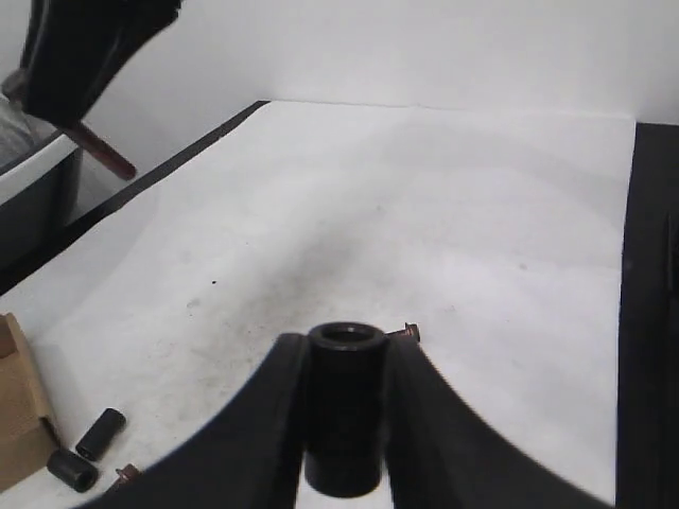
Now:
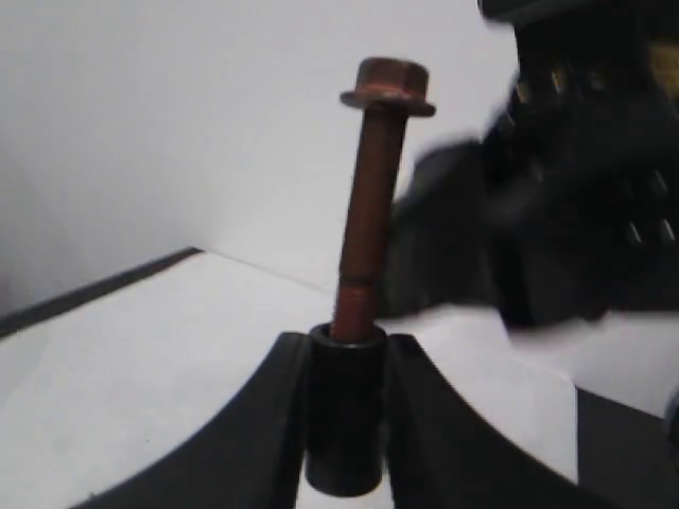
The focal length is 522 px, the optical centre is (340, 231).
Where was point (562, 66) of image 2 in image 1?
moved
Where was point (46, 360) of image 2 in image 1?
[171, 212]
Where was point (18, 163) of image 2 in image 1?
hidden
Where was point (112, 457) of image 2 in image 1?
[233, 266]
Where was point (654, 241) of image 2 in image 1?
moved
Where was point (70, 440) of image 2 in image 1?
[201, 260]
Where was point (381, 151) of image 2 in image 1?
moved
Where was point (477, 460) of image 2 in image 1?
on the gripper
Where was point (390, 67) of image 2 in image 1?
out of view
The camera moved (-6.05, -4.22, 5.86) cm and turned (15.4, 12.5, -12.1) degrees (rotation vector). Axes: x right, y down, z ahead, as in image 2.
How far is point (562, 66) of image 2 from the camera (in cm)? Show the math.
Match in image 1: it moved, so can't triangulate
Estimated depth ≈ 16.2 cm
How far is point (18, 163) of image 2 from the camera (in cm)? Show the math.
Match in image 1: hidden, so can't triangulate
Estimated depth ≈ 80.3 cm
